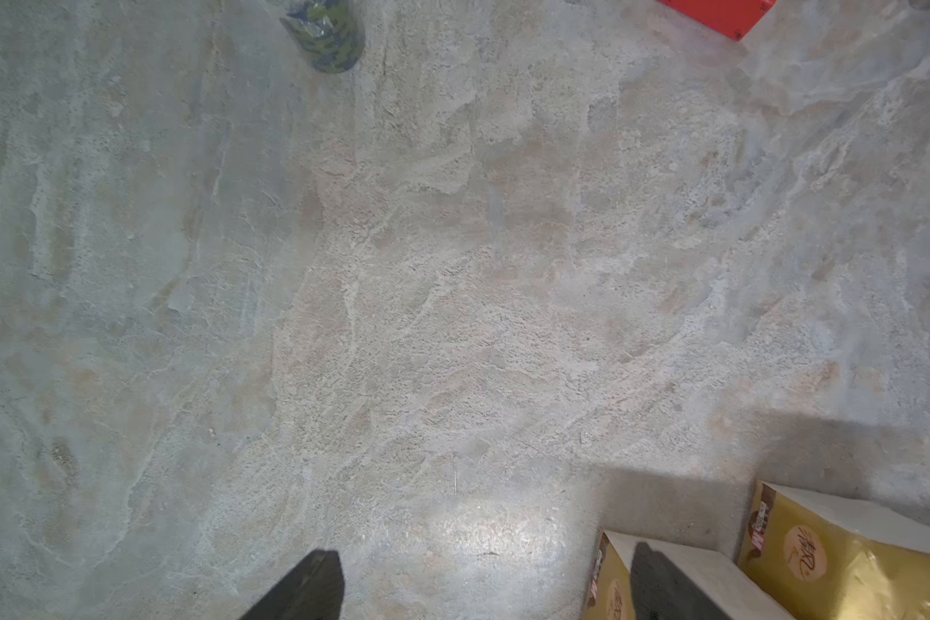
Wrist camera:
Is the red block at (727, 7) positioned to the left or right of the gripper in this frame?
Right.
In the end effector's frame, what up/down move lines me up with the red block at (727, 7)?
14.8 centimeters up.
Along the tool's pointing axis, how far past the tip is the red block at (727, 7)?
About 20.5 centimeters.
